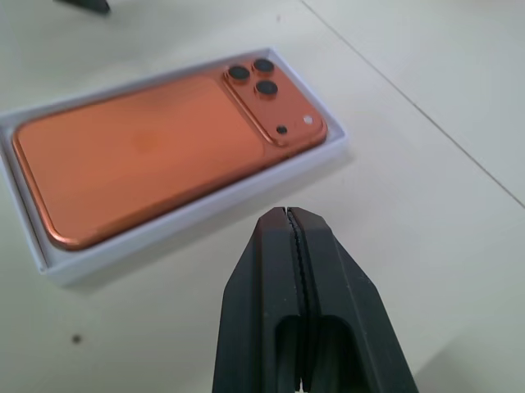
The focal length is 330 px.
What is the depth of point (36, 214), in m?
0.153
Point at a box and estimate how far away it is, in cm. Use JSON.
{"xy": [64, 266], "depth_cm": 14.6}
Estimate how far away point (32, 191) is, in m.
0.157
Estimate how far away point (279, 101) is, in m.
0.219
